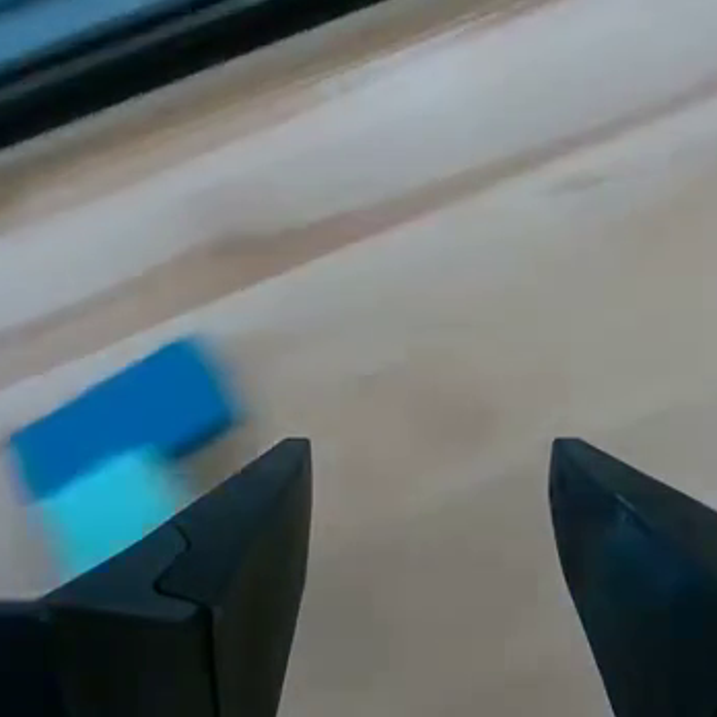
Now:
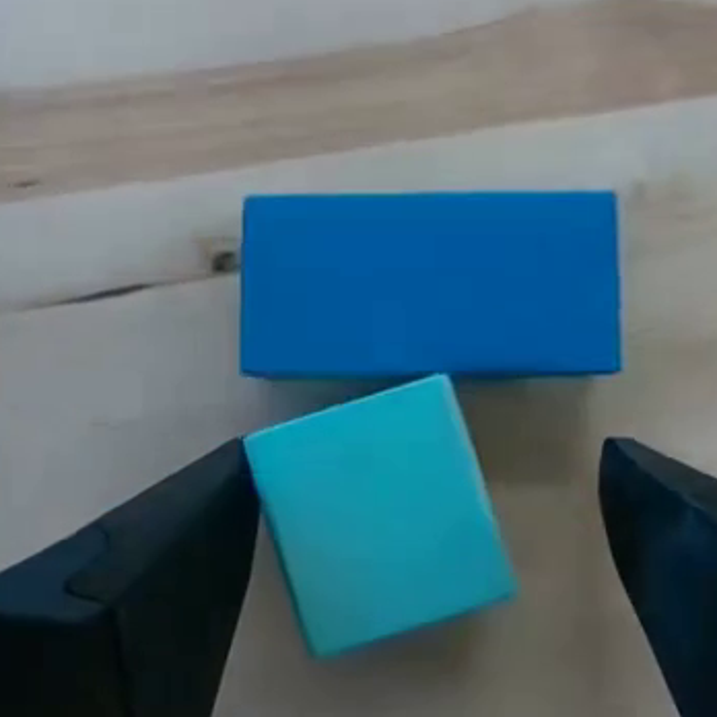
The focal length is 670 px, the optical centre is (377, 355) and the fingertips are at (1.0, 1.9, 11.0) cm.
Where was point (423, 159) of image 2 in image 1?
[130, 347]
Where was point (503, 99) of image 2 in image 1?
[168, 305]
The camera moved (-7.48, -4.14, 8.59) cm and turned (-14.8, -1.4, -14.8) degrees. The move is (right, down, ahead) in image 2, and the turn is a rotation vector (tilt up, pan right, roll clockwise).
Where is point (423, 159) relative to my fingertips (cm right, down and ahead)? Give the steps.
Same point in image 1: (130, 347)
Lens distortion: small
Corrected for the turn = (130, 347) rotated by (14.8, 1.4, 14.8) degrees = (170, 107)
Shift in x = 170 - 423 = -253 px
Pixels from centre = 170 - 377 = -207 px
Depth = (focal length * move right - pixels from centre * move ahead) / shift = (670 * (-7.48) - (-207) * 8.59) / (-253) = (-5011.6 - (-1778.13)) / (-253) = -3233.47 / (-253) = 12.8 cm
Right of the camera = (x - centre x) * depth / focal length = (423 - 377) * 12.8 / 670 = 0.9 cm
Down from the camera = (y - centre y) * depth / focal length = (159 - 355) * 12.8 / 670 = -3.7 cm
From the fingertips = (right, down, depth) - fingertips = (0.9, -3.7, 12.8) - (1.0, 1.9, 11.0) = (-0.1, -5.6, 1.8) cm
Between the fingers? no
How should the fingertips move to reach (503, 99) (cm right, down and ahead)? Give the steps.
Same point in image 1: (168, 305)
Lens distortion: small
Corrected for the turn = (168, 305) rotated by (14.8, 1.4, 14.8) degrees = (217, 72)
Shift in x = 217 - 503 = -286 px
Pixels from centre = 217 - 377 = -160 px
Depth = (focal length * move right - pixels from centre * move ahead) / shift = (670 * (-7.48) - (-160) * 8.59) / (-286) = (-5011.6 - (-1374.4)) / (-286) = -3637.2 / (-286) = 12.7 cm
Right of the camera = (x - centre x) * depth / focal length = (503 - 377) * 12.7 / 670 = 2.4 cm
Down from the camera = (y - centre y) * depth / focal length = (99 - 355) * 12.7 / 670 = -4.9 cm
From the fingertips = (right, down, depth) - fingertips = (2.4, -4.9, 12.7) - (1.0, 1.9, 11.0) = (1.4, -6.8, 1.7) cm
Between the fingers? no
